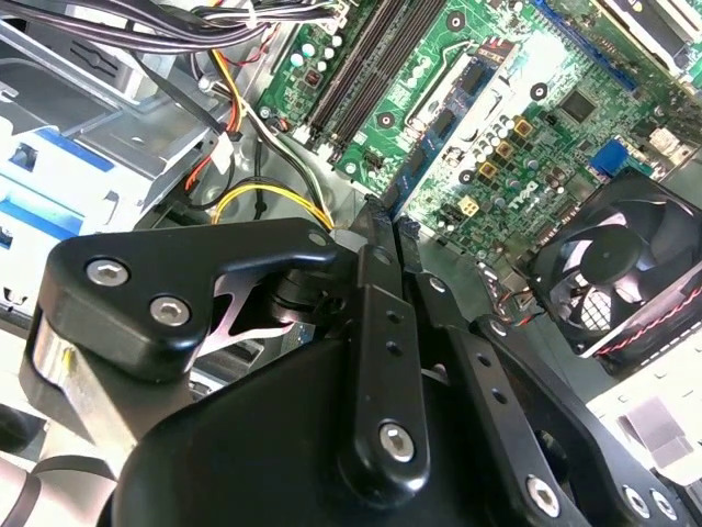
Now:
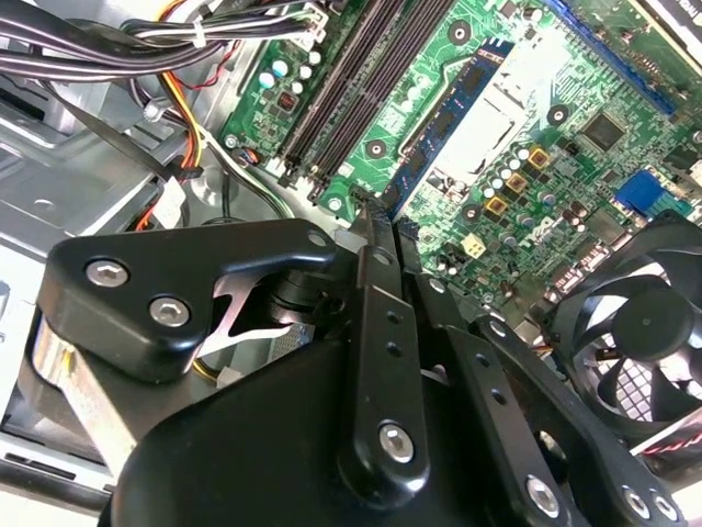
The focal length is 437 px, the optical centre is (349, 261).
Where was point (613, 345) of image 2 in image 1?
[583, 282]
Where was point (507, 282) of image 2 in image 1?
[498, 241]
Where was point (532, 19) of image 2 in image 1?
[515, 9]
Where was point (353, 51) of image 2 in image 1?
[368, 35]
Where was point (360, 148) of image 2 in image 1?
[372, 119]
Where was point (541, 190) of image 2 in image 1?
[526, 157]
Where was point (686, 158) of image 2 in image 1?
[648, 129]
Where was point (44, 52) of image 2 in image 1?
[135, 28]
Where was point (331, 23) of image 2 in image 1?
[351, 13]
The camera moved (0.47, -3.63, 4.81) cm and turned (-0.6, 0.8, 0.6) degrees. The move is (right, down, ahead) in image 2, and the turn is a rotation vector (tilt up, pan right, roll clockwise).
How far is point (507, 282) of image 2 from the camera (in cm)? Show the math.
In image 1: (498, 241)
Lens distortion: small
Corrected for the turn = (498, 241) rotated by (0.6, -0.8, -0.6) degrees = (491, 235)
Parallax in y = 235 − 282 = -47 px
Pixels from centre = 235 − 261 = -26 px
Depth = (focal length × move down − pixels from centre × move ahead) ÷ parallax = (437 × (-3.63) − (-26) × 4.81) ÷ (-47) = (-1586.31 − (-125.06)) ÷ (-47) = -1461.25 ÷ (-47) = 31.1 cm
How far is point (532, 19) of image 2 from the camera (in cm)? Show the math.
In image 1: (515, 9)
Lens distortion: small
Corrected for the turn = (515, 9) rotated by (0.6, -0.8, -0.6) degrees = (506, 2)
Parallax in x = 506 − 532 = -26 px
Pixels from centre = 506 − 349 = 157 px
Depth = (focal length × move right − pixels from centre × move ahead) ÷ parallax = (437 × 0.47 − 157 × 4.81) ÷ (-26) = (205.39 − 755.17) ÷ (-26) = -549.78 ÷ (-26) = 21.1 cm
